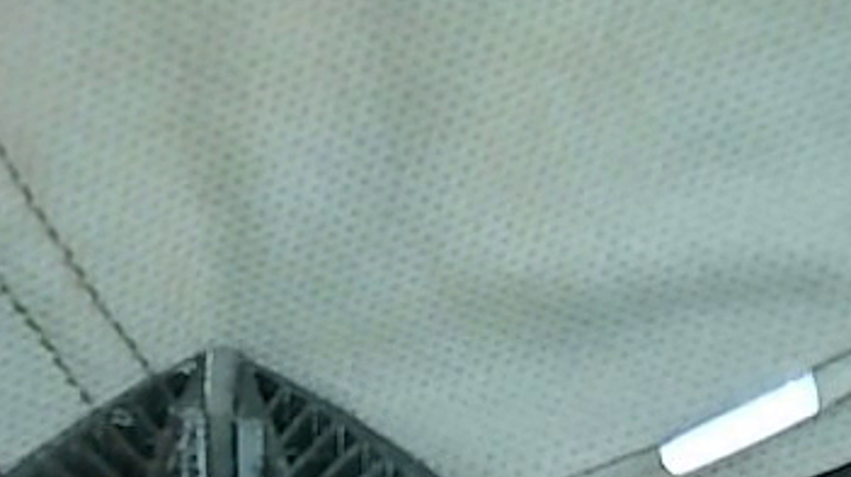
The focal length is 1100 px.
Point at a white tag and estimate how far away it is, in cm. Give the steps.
Pixel: (740, 422)
Edges: (662, 465), (818, 391)
Size in the image = √((818 − 662)² + (465 − 391)²) = 173 px
Real size ≈ 2.4 cm
Depth = focal length × real size / size in the image = 1100 × 2.4 / 173 = 15.3 cm
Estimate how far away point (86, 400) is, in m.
0.139
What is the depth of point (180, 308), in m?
0.140
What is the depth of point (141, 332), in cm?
13.9
